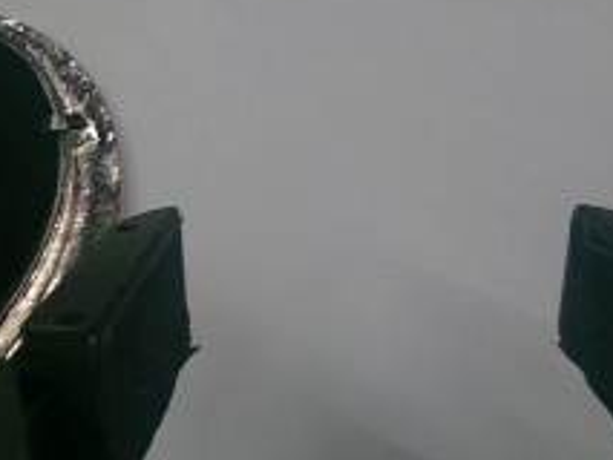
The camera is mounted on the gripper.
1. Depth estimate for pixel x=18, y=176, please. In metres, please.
about 0.168 metres
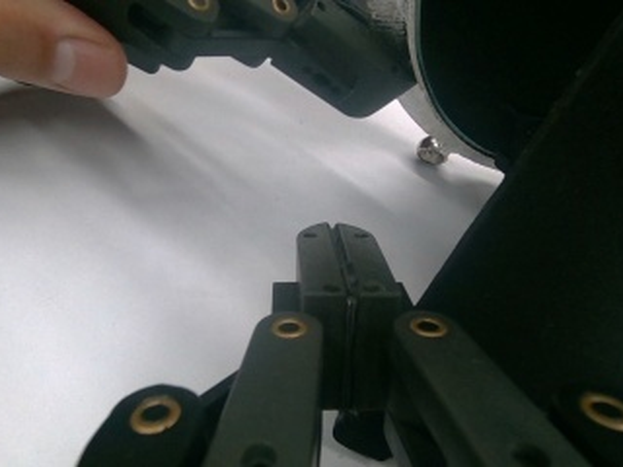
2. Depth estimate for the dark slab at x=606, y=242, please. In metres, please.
about 0.070 metres
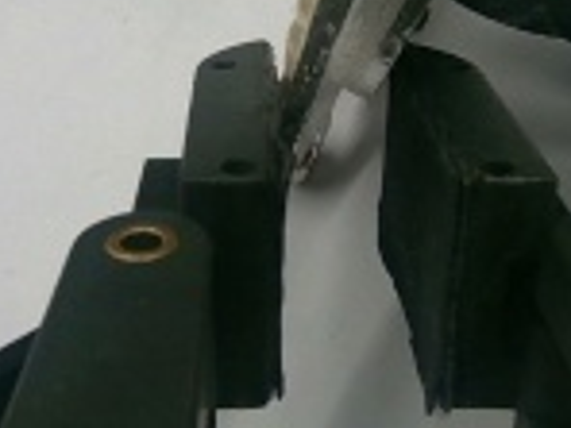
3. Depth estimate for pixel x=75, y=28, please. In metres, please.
about 0.185 metres
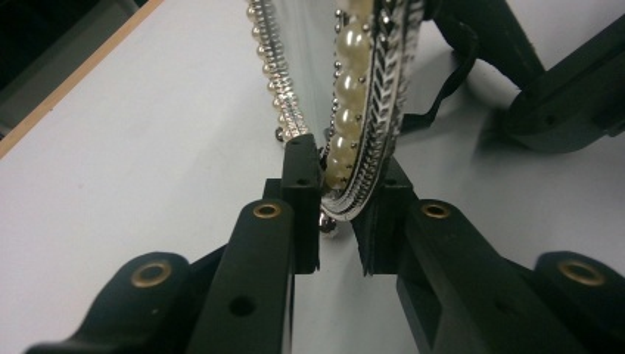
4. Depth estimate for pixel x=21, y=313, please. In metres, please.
about 0.170 metres
